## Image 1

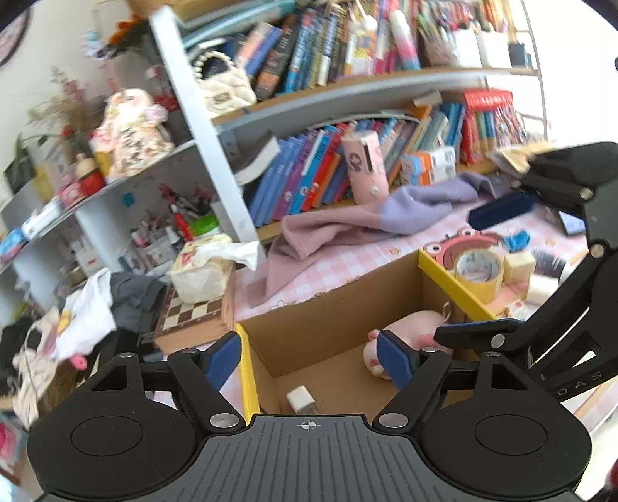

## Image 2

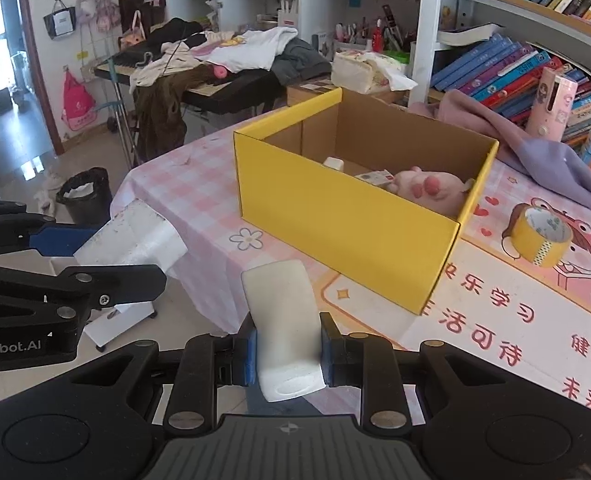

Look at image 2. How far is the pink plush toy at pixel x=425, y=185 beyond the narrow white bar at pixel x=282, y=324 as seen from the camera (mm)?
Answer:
The pink plush toy at pixel x=425, y=185 is farther by 243mm.
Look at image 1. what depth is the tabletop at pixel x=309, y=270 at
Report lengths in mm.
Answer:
About 571mm.
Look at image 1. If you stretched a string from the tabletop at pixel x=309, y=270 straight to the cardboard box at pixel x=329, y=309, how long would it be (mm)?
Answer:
About 240mm apart.
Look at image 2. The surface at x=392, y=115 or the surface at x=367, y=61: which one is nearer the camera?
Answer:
It's the surface at x=392, y=115.
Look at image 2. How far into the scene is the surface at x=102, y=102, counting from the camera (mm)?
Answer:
Its depth is about 2169mm.
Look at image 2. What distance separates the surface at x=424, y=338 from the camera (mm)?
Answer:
Approximately 300mm.
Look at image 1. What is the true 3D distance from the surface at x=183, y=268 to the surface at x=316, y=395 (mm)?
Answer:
Somewhere around 296mm.
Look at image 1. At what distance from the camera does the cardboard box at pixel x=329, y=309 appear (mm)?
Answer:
337mm, roughly.
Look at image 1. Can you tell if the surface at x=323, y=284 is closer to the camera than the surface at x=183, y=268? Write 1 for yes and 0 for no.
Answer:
0
